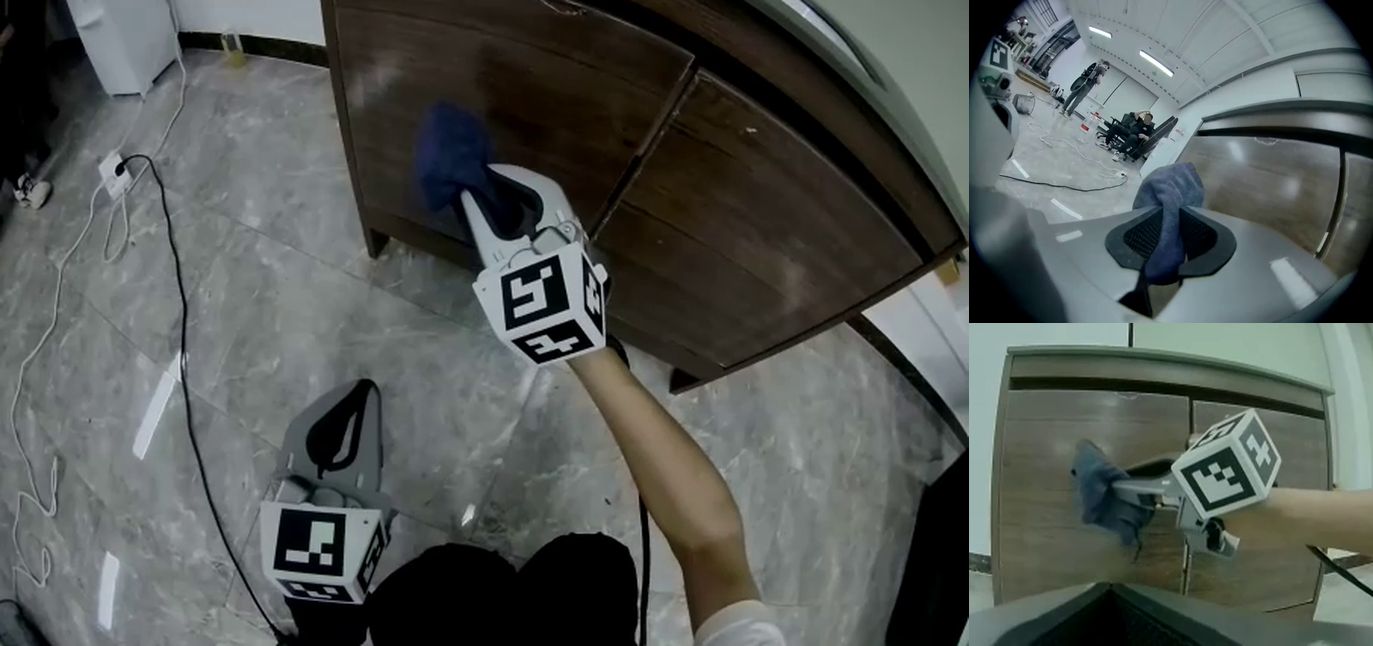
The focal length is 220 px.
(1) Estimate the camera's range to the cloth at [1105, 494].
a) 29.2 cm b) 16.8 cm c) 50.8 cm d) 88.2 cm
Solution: a)
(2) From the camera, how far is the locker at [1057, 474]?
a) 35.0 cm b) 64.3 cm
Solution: a)
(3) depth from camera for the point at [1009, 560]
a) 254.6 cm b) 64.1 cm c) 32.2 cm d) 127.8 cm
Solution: c)
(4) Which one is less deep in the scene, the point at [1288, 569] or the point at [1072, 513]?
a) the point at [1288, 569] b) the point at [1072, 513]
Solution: b)
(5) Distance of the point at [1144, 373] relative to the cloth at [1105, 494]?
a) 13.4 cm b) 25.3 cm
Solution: b)
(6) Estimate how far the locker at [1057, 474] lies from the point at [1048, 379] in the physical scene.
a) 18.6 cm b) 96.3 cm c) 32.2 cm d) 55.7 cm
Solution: a)
